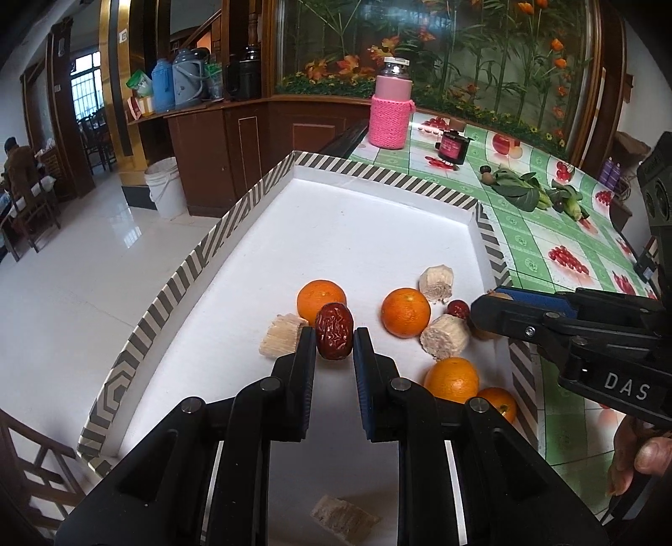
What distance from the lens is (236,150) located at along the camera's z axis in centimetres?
122.7

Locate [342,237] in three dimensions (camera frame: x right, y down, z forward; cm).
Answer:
(0.8, -3.3, 22.9)

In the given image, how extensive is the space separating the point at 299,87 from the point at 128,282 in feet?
4.612

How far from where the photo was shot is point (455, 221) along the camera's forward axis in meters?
0.273

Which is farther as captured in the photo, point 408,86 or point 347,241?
point 408,86

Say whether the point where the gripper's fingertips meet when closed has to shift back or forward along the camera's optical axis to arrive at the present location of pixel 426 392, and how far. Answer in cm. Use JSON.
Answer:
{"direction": "back", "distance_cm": 5.7}

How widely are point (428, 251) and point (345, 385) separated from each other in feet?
0.489

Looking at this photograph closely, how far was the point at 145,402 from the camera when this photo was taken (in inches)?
4.24

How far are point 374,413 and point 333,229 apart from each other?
0.184m

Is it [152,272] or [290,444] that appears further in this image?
[152,272]

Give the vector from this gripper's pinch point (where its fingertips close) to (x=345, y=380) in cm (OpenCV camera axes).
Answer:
(0.7, 2.7, 1.1)

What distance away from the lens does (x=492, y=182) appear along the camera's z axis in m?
0.379

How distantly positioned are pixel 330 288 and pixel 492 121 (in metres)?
1.436

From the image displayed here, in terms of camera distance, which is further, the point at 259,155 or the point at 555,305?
the point at 259,155

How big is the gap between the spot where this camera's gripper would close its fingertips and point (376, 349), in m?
0.040

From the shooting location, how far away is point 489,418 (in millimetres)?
57

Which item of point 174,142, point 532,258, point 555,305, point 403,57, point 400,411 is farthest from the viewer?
point 174,142

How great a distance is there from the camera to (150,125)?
1245 mm

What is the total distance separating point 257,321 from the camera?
0.161 metres

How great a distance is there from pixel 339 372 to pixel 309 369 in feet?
0.195

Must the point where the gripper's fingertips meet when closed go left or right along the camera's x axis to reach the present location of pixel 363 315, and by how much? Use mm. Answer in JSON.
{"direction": "right", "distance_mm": 21}

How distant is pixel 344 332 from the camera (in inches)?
4.70

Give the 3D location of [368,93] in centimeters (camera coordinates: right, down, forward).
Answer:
(17.4, -90.0, 105.5)

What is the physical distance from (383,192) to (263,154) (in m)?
1.299

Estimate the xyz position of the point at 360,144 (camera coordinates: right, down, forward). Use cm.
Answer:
(5.4, -25.5, 46.1)

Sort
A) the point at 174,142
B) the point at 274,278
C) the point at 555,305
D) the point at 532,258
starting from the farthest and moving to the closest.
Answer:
the point at 174,142
the point at 532,258
the point at 274,278
the point at 555,305

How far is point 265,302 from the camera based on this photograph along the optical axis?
0.564 feet
